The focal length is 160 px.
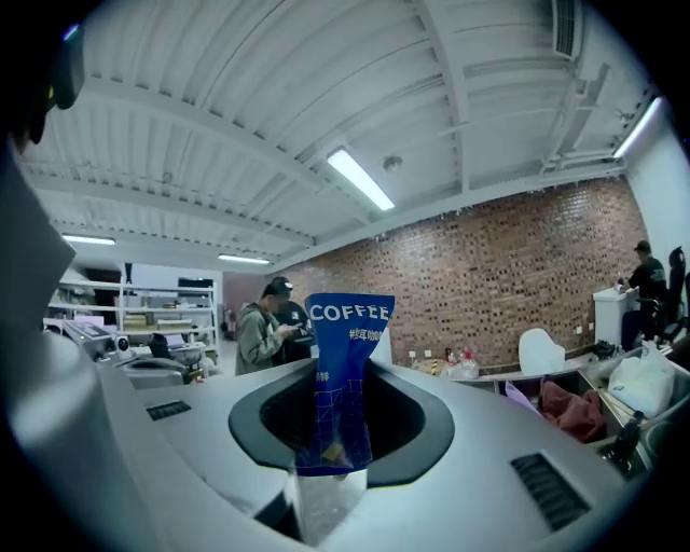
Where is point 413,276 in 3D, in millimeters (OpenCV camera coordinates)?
(1413, 6, 2992)

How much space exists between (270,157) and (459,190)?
3.29m

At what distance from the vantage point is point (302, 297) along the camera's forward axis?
474.7cm

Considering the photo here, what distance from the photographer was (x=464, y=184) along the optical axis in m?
2.19

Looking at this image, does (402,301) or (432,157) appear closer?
(432,157)

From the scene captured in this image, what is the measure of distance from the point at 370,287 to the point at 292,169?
2.65 meters

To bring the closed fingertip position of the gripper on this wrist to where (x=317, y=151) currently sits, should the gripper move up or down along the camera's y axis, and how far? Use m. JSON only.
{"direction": "up", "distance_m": 1.727}

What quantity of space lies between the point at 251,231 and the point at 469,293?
4.50 m

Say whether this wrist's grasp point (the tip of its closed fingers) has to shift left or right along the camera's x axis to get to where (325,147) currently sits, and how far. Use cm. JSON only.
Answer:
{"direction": "left", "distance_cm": 19.7}

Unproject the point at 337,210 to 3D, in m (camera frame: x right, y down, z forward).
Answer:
(-0.059, -1.416, 3.355)

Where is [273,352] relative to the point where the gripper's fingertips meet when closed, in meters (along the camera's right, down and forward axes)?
(-0.520, 0.540, 1.042)

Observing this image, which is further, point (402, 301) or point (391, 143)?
point (402, 301)

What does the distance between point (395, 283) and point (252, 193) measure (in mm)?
3161

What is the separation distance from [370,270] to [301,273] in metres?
2.29

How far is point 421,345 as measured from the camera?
281.1 cm

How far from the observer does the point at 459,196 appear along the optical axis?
2.45m

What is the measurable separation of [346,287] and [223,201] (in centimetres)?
315.4

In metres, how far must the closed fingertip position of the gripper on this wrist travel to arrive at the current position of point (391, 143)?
2.58

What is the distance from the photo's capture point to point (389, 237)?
3.32 metres

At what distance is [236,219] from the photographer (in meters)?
2.94

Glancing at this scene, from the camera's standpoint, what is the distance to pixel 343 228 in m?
4.04

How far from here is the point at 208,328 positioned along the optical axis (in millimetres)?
3695

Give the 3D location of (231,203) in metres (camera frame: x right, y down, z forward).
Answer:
(-2.043, -1.366, 2.543)

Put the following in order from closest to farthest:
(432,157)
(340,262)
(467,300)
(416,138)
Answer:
(416,138)
(432,157)
(467,300)
(340,262)

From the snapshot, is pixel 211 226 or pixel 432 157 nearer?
pixel 432 157

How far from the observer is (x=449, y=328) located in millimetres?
2545

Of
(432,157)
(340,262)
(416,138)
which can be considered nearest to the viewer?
(416,138)
